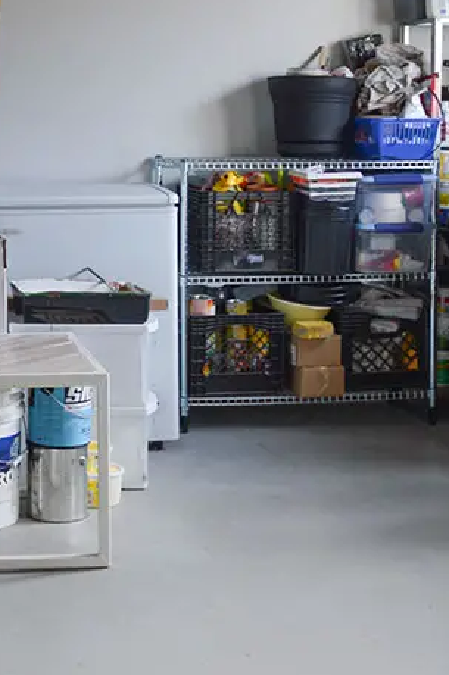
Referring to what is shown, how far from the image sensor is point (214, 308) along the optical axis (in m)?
5.34

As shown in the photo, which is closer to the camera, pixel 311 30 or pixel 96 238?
pixel 96 238

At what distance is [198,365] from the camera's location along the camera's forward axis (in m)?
5.31

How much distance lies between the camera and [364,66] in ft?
18.1

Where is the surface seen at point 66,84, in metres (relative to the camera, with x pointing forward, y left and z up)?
(5.49, 0.73, 1.18)

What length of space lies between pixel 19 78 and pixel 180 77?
76cm

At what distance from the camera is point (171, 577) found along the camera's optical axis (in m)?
3.58

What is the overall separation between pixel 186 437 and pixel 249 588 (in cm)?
186

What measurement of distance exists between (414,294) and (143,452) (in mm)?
1767

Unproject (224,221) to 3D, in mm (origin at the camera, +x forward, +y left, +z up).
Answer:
(5234, 2, 510)

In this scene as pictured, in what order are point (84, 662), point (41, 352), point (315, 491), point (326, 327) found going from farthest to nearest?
point (326, 327) > point (315, 491) > point (41, 352) > point (84, 662)

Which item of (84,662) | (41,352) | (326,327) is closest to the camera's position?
(84,662)

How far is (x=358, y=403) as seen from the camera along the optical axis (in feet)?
19.3

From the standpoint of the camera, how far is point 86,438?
3.79 m

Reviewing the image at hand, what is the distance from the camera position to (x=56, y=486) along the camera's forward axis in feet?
12.5

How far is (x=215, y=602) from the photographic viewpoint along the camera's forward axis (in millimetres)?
3403

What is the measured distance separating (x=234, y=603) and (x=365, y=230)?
94.8 inches

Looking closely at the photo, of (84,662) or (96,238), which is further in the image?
(96,238)

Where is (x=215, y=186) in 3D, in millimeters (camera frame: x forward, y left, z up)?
(5218, 40, 664)

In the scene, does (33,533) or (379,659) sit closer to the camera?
(379,659)

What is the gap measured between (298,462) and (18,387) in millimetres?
1790

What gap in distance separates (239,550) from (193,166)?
2.08 meters

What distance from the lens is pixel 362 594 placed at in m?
3.49
